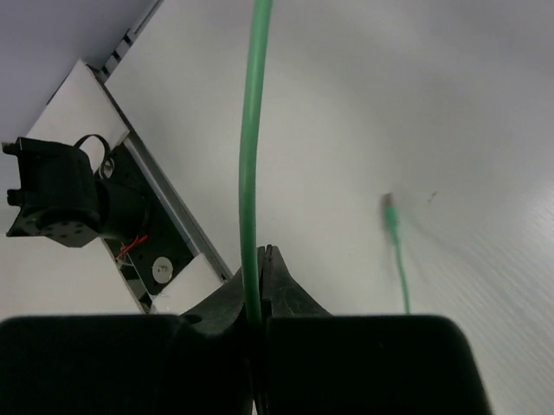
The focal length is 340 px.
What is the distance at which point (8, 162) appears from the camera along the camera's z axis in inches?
11.18

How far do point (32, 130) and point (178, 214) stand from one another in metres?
0.354

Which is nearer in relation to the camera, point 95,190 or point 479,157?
point 479,157

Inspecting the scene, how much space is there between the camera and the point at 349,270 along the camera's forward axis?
0.293 m

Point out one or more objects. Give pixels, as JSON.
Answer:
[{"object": "cable", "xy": [251, 147]}]

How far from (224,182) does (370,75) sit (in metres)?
0.178

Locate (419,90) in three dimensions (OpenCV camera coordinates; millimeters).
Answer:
(118, -101, 286)

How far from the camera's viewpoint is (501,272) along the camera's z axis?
0.243 metres

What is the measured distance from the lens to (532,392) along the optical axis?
0.743 feet

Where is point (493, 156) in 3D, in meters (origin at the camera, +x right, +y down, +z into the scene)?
(0.162, -0.040, 0.255)

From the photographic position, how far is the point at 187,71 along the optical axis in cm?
41.3

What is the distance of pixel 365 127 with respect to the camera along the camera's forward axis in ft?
0.995

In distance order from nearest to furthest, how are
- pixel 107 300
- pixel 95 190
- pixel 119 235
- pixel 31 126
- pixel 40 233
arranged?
1. pixel 40 233
2. pixel 95 190
3. pixel 119 235
4. pixel 107 300
5. pixel 31 126

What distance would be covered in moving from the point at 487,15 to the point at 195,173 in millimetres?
307

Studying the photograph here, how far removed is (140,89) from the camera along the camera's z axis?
1.470ft

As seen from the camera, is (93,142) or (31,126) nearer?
(93,142)

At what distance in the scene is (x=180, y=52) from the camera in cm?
42.3
